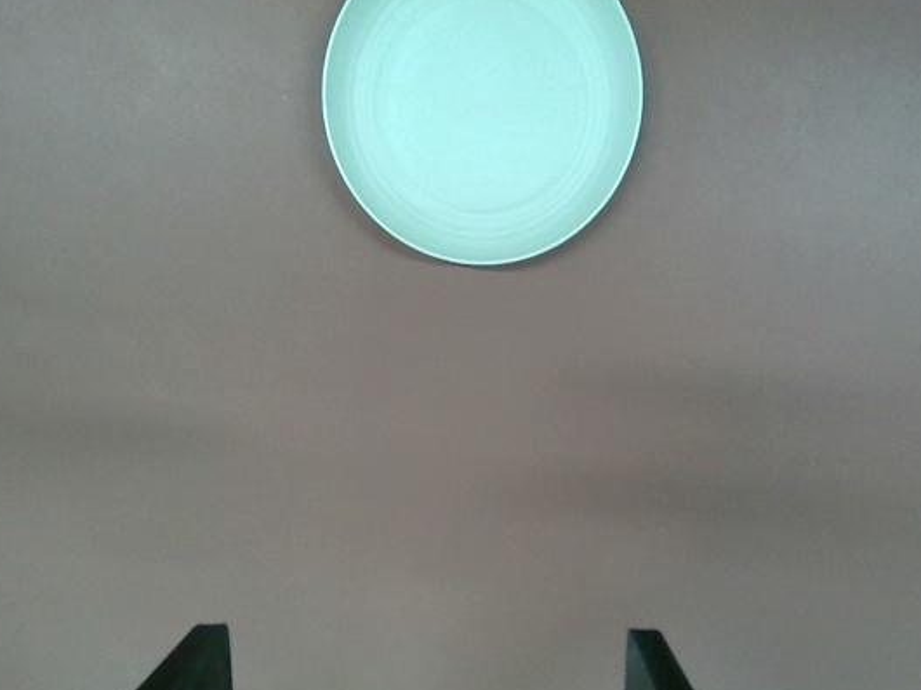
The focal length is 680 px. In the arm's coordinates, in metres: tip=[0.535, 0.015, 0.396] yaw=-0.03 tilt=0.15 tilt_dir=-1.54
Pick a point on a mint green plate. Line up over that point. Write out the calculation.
Mint green plate: pixel (483, 99)
Spot straight below the gripper: (455, 344)
Offset right in the picture ≈ 0.026 m
Offset up in the picture ≈ 0.183 m
Picture right, in the arm's axes = (cos(yaw), sin(yaw)) = (cos(-0.03), sin(-0.03)) = (1.000, -0.030)
Picture up, in the arm's axes = (-sin(yaw), cos(yaw)) = (0.030, 1.000)
Move = offset right × picture right + offset up × picture up = 0.026 × (1.000, -0.030) + 0.183 × (0.030, 1.000) = (0.031, 0.182) m
Target = tip + move = (0.535, 0.015) + (0.031, 0.182) = (0.566, 0.197) m
Distance to move = √(0.031² + 0.182²) = 0.185 m
Already lined up (within 0.02 m)? 0.185 ≥ 0.02, so no
